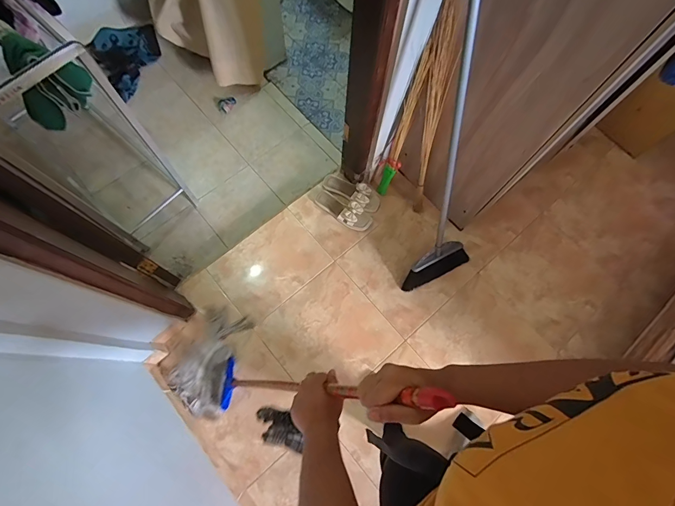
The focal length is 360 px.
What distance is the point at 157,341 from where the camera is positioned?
1238mm

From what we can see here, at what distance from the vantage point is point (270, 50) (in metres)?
1.748

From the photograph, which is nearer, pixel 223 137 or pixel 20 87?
pixel 20 87

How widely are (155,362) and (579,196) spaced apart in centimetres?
177.0

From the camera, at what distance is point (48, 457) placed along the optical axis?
609mm

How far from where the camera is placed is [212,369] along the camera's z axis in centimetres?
125.1

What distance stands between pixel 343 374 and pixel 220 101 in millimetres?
1365

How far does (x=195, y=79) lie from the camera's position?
177.4cm

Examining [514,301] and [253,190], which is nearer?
[514,301]

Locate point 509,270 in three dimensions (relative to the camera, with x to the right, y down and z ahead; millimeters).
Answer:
(684, 68, 1438)

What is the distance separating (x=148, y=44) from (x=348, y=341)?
1.779 m

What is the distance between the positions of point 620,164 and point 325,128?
1.344 metres

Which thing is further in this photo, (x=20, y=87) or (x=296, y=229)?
(x=296, y=229)

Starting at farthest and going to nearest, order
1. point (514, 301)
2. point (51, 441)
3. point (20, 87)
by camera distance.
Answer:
1. point (514, 301)
2. point (20, 87)
3. point (51, 441)

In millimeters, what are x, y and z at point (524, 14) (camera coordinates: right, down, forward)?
(440, -560, 849)

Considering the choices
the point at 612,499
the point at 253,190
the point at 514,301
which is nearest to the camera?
the point at 612,499

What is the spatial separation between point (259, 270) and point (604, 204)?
1.448 metres

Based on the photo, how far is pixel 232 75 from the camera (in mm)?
1626

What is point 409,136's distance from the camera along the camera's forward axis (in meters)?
1.356

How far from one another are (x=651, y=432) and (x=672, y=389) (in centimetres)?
4.8

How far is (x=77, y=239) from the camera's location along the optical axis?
80.8 centimetres

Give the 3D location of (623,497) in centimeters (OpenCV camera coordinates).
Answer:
(14.9, 12.7, 18.8)

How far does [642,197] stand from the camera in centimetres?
151.8
